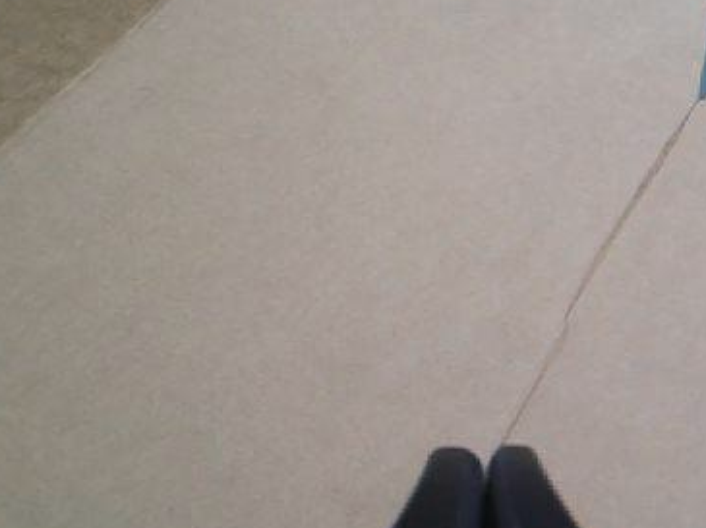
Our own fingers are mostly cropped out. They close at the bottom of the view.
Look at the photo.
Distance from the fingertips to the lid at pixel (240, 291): 19 centimetres.
